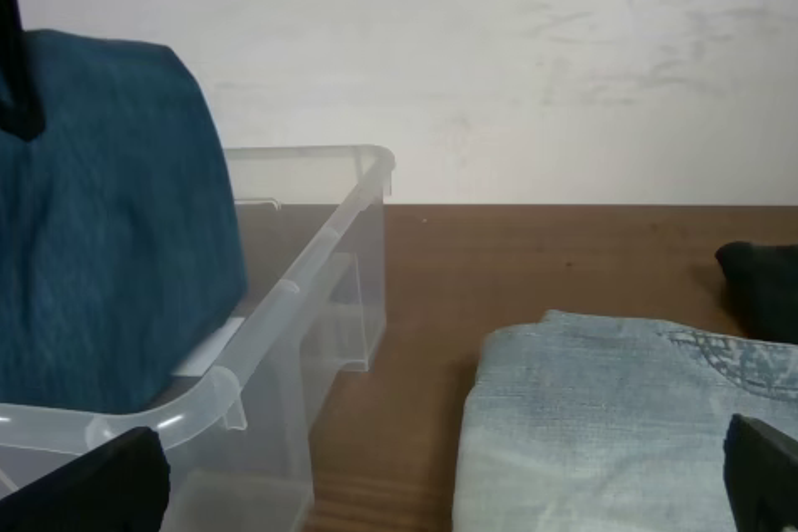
Does the container at pixel (x=233, y=415) fall inside a 25 centimetres radius around the gripper's fingertips?
Answer: Yes
With the jeans at pixel (x=604, y=400) as the goal, is the required motion of the container at pixel (x=233, y=415) to the left or to the right in the image?
Answer: right
If the gripper moves 6.3 centimetres forward, will its fingertips undershoot the jeans at pixel (x=604, y=400)?
Answer: Yes
